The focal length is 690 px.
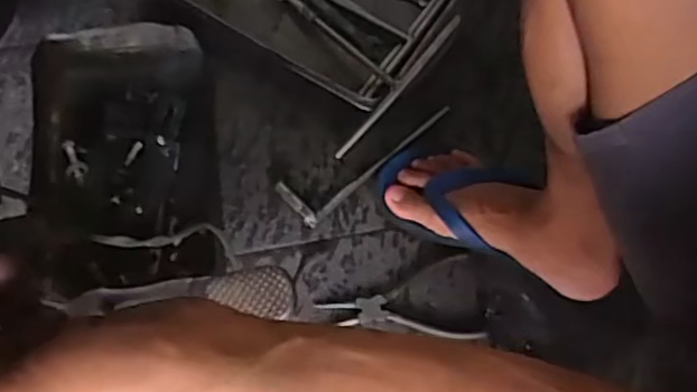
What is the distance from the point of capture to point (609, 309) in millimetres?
688

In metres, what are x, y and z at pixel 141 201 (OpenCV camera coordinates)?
(-0.212, 0.005, 0.709)

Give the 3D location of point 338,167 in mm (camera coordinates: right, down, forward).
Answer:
(-10, -31, 738)

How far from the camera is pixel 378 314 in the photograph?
678 millimetres

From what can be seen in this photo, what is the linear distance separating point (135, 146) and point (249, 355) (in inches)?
20.95

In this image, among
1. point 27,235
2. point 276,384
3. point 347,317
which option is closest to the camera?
point 276,384

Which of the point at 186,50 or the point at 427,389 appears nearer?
the point at 427,389

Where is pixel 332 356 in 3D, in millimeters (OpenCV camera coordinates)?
(-6, 61, 260)

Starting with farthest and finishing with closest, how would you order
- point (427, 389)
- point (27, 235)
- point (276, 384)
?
point (27, 235) > point (427, 389) > point (276, 384)

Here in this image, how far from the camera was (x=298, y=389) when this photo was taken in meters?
0.24

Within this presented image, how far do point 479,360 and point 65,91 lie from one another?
1.882 feet

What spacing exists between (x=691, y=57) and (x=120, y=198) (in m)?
0.54

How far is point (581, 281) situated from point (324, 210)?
26.0 cm

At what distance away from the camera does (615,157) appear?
0.45m

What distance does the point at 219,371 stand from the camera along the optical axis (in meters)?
0.23

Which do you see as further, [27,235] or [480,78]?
[480,78]

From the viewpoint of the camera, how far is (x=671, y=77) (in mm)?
401

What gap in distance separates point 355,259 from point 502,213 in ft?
0.52

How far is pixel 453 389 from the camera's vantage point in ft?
0.92

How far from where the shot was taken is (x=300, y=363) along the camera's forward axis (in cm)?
25.0

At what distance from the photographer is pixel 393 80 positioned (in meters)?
0.73

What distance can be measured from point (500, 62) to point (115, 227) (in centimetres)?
45.0

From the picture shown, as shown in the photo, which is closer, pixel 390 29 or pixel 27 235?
pixel 27 235
